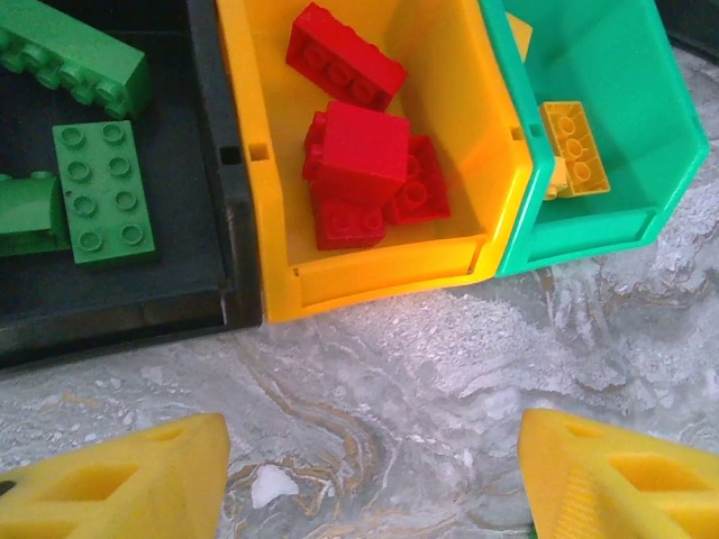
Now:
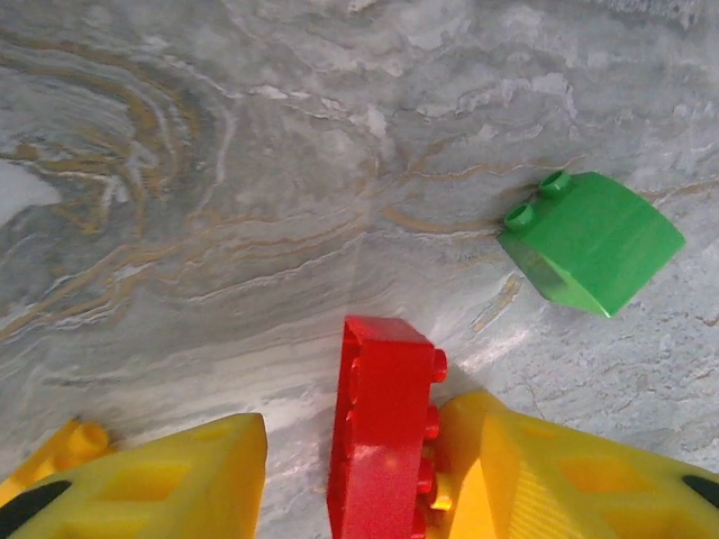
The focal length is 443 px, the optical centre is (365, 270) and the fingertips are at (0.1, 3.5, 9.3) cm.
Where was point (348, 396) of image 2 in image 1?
out of view
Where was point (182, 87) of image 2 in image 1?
[373, 431]
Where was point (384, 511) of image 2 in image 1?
out of view
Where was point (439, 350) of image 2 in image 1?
out of view
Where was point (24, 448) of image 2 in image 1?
out of view
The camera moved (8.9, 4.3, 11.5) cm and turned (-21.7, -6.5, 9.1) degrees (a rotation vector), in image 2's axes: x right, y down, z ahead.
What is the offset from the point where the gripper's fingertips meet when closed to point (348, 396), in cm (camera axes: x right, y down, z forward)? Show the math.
Same point in image 1: out of view, so can't triangulate
Estimated depth: about 12.8 cm
Right of the camera = (x - centre x) * depth / focal length = (348 - 365) * 12.8 / 443 = -0.5 cm
Down from the camera = (y - centre y) * depth / focal length = (396 - 270) * 12.8 / 443 = 3.6 cm
Offset = (right, down, depth) - fingertips = (-0.5, 3.6, 12.8) - (0.1, 3.5, 9.3) = (-0.6, 0.1, 3.5) cm
Is that point where the fingertips would close? no
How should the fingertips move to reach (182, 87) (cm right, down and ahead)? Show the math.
Same point in image 1: (373, 431)
Lens distortion: small
Without the rotation = (373, 431) rotated by (21.7, 6.5, -9.1) degrees = (433, 251)
Parallax in x = 433 - 182 = 251 px
Pixels from centre = 433 - 365 = 68 px
Depth = (focal length * move right - pixels from centre * move ahead) / parallax = (443 * 8.9 - 68 * 11.5) / 251 = (3942.7 - 782) / 251 = 3160.7 / 251 = 12.6 cm
Right of the camera = (x - centre x) * depth / focal length = (182 - 365) * 12.6 / 443 = -5.2 cm
Down from the camera = (y - centre y) * depth / focal length = (87 - 270) * 12.6 / 443 = -5.2 cm
Offset = (right, down, depth) - fingertips = (-5.2, -5.2, 12.6) - (0.1, 3.5, 9.3) = (-5.3, -8.7, 3.3) cm
Is that point where the fingertips would close? no
